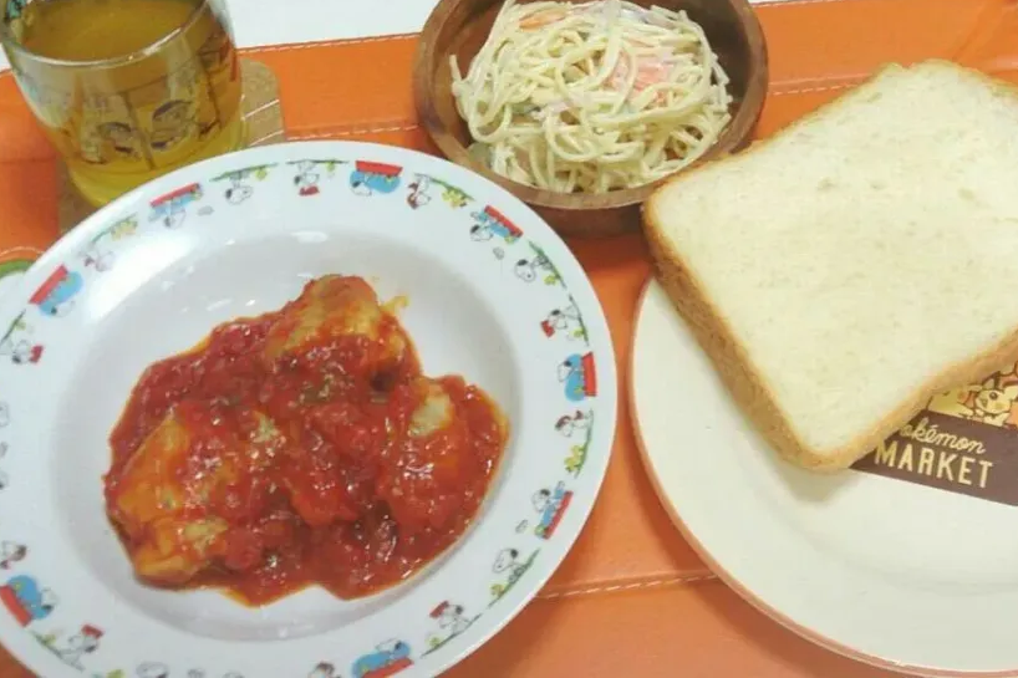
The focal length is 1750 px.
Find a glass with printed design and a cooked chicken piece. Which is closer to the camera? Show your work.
Glass with printed design: at (121, 46), depth ≈ 53.7 cm
Cooked chicken piece: at (186, 489), depth ≈ 47.7 cm
Depths: 47.7 < 53.7
Closer: cooked chicken piece
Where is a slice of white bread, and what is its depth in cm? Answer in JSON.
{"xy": [886, 255], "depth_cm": 52.6}
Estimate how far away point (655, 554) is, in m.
0.51
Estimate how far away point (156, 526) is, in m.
0.47
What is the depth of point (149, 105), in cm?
52.7
